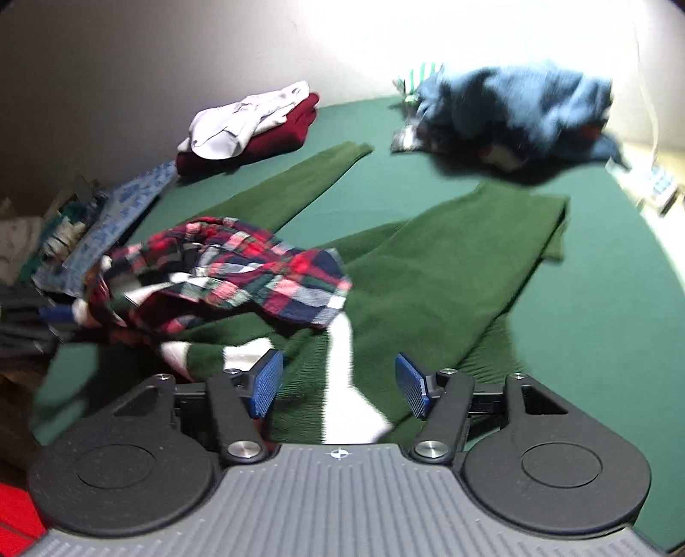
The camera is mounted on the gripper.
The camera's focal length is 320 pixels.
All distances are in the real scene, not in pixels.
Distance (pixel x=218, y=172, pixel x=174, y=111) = 38.0cm
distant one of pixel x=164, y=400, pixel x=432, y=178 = pixel x=432, y=178
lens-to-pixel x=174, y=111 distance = 70.0cm
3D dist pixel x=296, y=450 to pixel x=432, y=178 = 34.8cm
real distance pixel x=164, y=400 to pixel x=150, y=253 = 17.4cm
